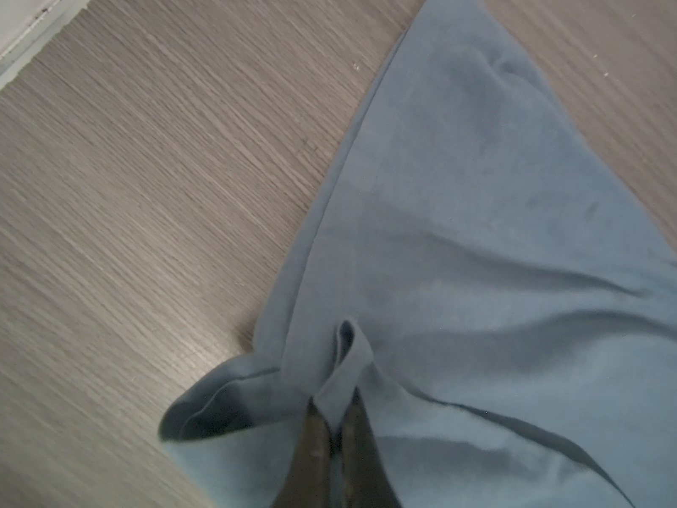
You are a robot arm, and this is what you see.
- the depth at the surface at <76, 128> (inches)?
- approx. 6.3 inches
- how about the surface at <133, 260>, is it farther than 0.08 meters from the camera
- yep
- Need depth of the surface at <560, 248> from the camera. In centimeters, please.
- approx. 18.9 centimeters
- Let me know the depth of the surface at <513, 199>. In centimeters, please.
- approx. 18.4 centimeters
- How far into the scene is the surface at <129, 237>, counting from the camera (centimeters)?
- approx. 16.4 centimeters
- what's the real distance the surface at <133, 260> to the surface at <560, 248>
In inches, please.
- approx. 10.5 inches
